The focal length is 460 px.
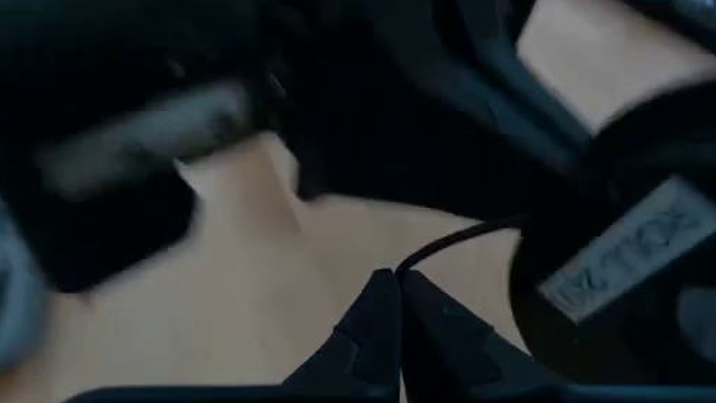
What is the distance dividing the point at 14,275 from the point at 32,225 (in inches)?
9.02

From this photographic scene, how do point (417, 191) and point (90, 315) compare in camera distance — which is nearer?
point (417, 191)

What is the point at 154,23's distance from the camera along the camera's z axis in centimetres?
8.5

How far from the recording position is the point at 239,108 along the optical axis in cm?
10.9

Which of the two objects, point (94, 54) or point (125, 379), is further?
point (125, 379)

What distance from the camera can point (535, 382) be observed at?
0.190ft

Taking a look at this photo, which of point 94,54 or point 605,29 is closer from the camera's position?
point 94,54

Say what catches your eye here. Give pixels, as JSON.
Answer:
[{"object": "thin cord", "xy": [427, 251]}]

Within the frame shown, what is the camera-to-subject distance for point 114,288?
0.280 metres

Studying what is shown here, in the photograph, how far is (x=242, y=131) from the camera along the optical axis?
0.364 feet

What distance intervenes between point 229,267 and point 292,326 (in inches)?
2.32

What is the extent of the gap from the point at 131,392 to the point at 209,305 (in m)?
0.245

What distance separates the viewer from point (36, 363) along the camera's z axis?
25.3 cm

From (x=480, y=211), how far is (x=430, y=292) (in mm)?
31

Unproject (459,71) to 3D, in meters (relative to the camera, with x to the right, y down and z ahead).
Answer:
(0.024, -0.031, 0.113)

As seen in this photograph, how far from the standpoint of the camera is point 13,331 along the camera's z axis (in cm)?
24.2

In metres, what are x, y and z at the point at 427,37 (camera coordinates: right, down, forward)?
(0.016, -0.038, 0.108)

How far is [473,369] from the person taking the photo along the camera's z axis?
62 millimetres
